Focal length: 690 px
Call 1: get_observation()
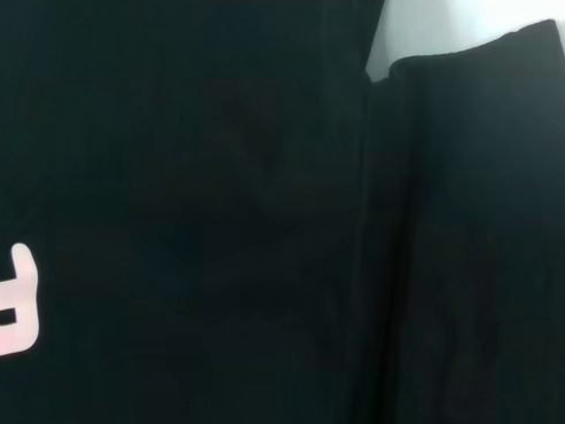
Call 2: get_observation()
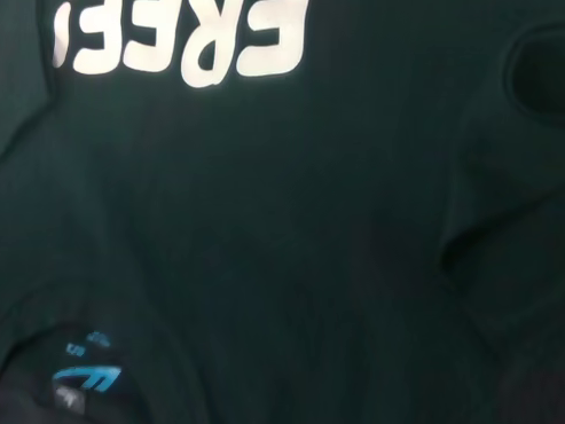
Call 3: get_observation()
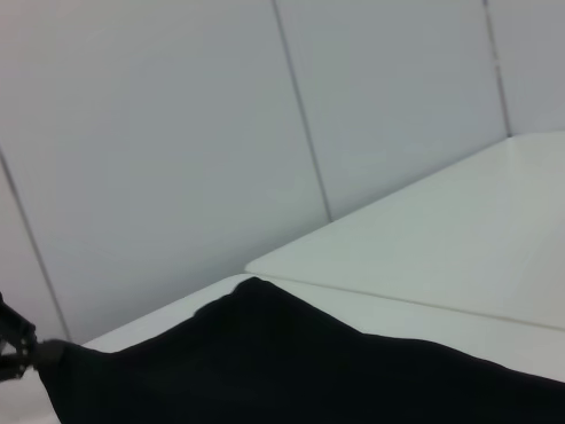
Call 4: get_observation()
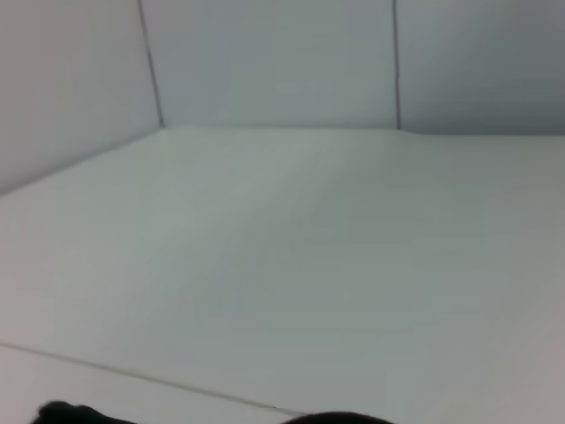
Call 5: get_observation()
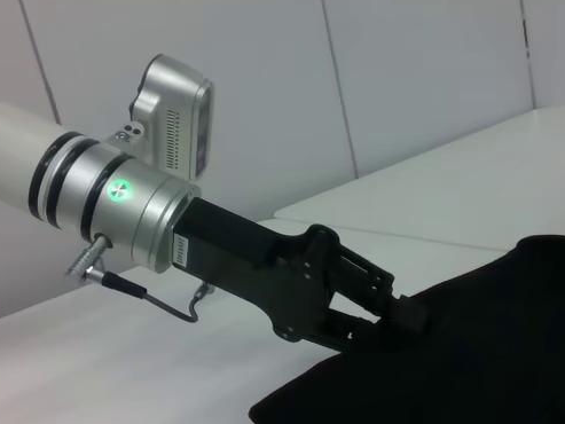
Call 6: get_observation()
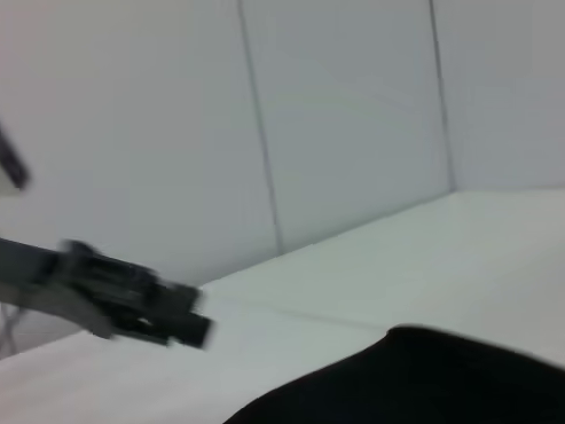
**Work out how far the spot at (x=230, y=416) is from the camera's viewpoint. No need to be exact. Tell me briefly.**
50 cm.

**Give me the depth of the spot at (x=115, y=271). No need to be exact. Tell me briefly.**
Estimated at 44 cm.

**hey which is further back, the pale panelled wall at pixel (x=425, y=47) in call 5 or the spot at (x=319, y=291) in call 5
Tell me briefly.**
Looks like the pale panelled wall at pixel (x=425, y=47) in call 5.

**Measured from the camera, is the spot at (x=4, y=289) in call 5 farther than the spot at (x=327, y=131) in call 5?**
No

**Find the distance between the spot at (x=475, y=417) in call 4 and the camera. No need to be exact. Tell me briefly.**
It's roughly 36 cm from the lens.

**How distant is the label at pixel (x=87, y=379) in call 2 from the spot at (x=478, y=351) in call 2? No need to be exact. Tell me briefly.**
My estimate is 18 cm.

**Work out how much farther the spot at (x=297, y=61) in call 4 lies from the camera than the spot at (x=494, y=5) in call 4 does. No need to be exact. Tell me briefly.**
The gap is 14 cm.

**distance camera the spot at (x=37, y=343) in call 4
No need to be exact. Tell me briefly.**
Around 50 cm.

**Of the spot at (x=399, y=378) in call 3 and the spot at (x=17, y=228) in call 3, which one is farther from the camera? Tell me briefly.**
The spot at (x=17, y=228) in call 3 is more distant.

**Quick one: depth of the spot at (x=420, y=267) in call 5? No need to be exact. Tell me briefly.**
The spot at (x=420, y=267) in call 5 sits about 60 cm away.

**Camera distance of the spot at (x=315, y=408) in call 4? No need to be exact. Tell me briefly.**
Its depth is about 39 cm.

